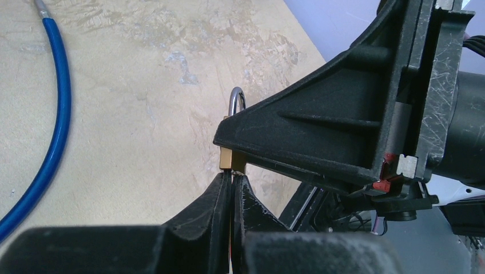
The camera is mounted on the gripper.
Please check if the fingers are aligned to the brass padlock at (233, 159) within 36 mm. Yes.
